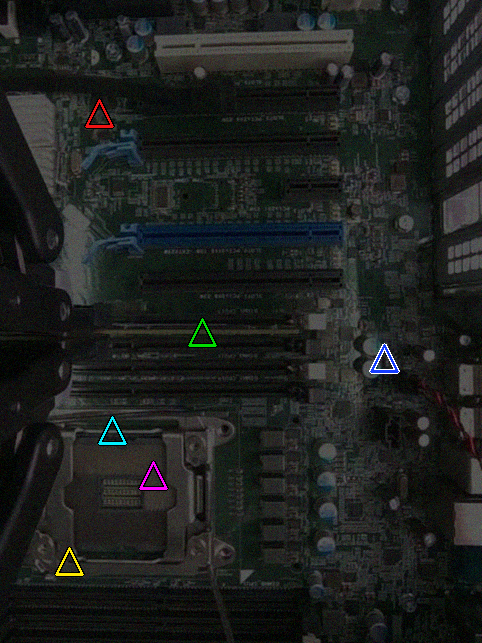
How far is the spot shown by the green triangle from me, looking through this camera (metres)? 0.201 m.
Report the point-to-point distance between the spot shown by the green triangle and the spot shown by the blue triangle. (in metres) 0.083 m.
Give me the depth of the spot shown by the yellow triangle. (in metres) 0.203 m.
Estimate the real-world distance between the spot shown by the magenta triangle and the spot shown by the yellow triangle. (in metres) 0.056 m.
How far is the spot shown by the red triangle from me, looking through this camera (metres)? 0.201 m.
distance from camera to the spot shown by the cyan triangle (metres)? 0.202 m.
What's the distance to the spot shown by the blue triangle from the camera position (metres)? 0.202 m.
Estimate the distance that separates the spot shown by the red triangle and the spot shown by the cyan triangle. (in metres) 0.146 m.
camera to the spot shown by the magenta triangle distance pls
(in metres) 0.201 m.
